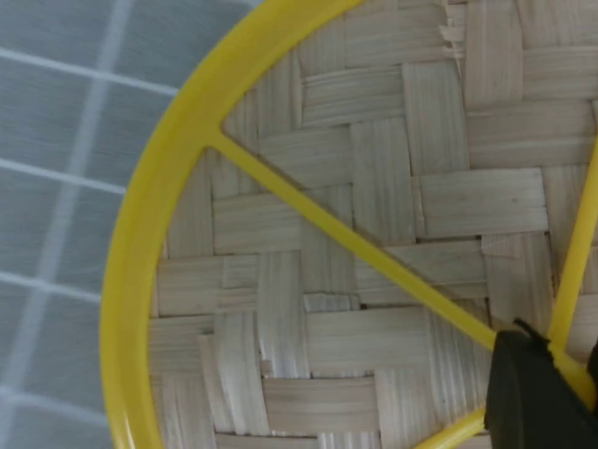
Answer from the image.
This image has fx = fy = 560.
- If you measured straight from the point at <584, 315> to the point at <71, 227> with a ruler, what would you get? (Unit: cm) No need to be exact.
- Close to 17cm.
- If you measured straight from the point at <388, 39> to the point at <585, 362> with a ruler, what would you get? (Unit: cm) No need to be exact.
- Close to 9cm.
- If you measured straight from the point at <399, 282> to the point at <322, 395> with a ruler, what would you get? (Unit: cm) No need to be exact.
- Close to 3cm.
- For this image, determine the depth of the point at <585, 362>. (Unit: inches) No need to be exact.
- 4in or so.
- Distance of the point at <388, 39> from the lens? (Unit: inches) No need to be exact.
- Approximately 5in.
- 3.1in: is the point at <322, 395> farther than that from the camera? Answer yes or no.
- yes
